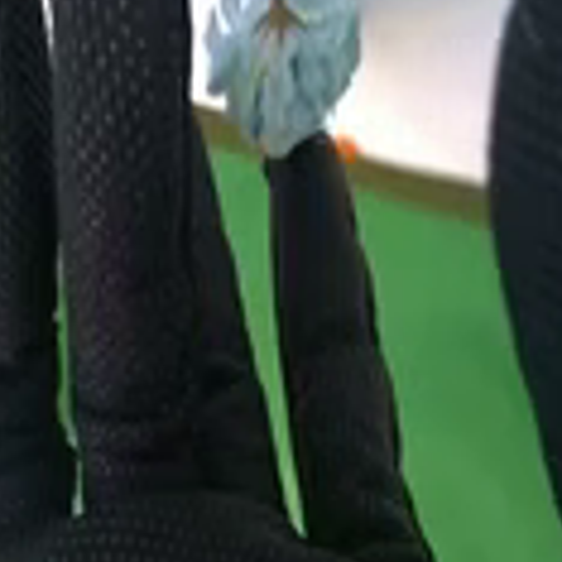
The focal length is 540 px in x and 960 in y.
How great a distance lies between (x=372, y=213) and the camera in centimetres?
114.0

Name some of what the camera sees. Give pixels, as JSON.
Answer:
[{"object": "pale blue flower", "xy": [285, 69]}]

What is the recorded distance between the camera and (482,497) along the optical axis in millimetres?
1108

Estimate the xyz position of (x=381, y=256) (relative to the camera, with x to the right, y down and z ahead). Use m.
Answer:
(0.196, -0.027, 1.131)

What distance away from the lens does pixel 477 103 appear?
0.646 feet

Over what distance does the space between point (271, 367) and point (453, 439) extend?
1.198ft

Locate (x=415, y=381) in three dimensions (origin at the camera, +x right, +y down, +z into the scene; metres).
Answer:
(0.256, 0.111, 1.114)

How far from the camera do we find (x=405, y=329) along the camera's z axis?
1121 mm

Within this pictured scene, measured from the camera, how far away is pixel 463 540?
3.608 feet

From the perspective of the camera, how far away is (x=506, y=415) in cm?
112.4

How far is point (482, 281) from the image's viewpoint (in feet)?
3.734

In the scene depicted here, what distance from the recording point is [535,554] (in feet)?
3.629
